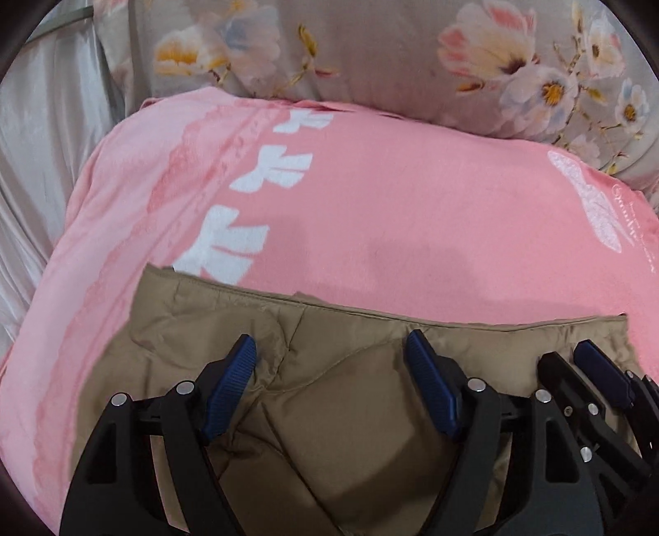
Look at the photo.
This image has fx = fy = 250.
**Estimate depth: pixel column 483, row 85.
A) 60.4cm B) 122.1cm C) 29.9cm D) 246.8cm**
C)

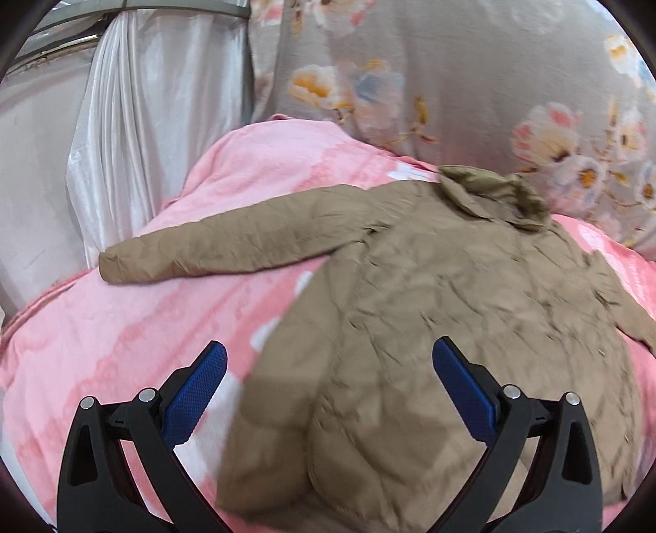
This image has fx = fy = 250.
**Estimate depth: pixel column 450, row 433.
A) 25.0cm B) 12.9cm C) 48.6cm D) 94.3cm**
B)

